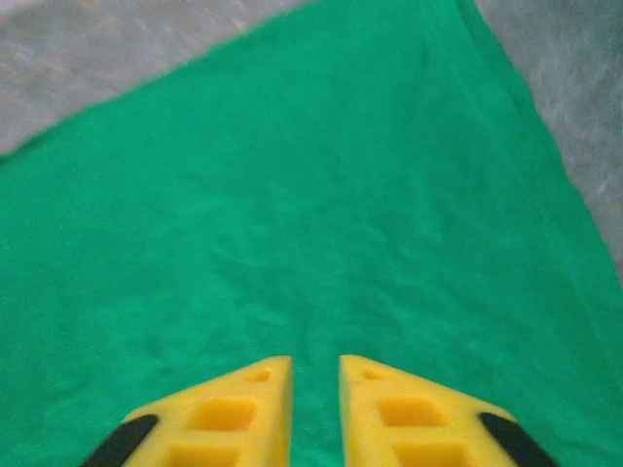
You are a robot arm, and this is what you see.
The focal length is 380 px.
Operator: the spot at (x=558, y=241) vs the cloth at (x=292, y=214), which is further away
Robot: cloth at (x=292, y=214)
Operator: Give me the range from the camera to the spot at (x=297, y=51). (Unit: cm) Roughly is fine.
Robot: 25
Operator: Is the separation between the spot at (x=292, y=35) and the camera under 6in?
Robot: No.
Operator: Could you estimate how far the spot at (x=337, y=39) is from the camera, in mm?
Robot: 246
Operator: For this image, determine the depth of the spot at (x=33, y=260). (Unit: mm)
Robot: 279
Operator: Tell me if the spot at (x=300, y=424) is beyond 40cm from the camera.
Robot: No.
